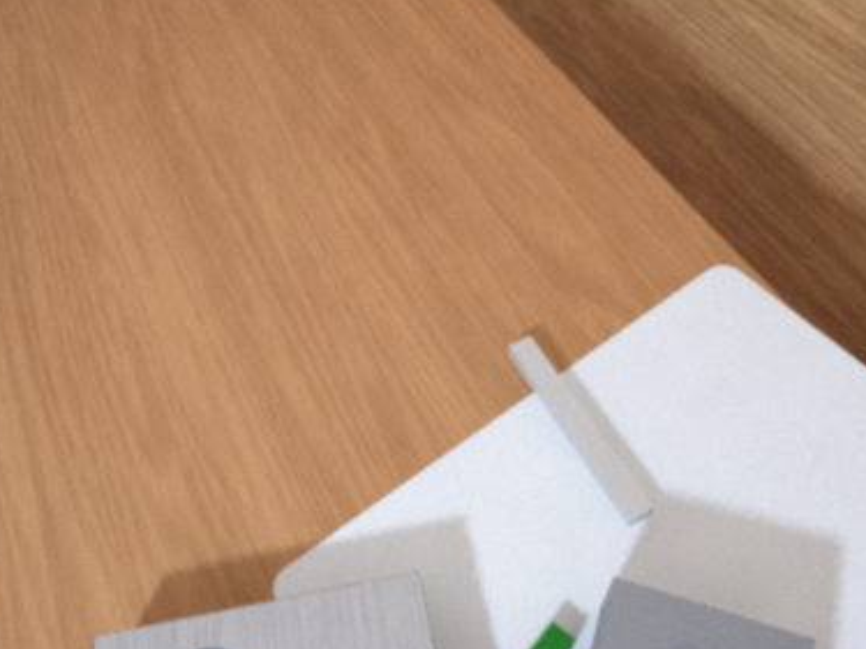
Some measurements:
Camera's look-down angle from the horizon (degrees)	55
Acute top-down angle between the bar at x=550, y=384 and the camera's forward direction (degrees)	23
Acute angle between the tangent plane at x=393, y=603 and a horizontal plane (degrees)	0
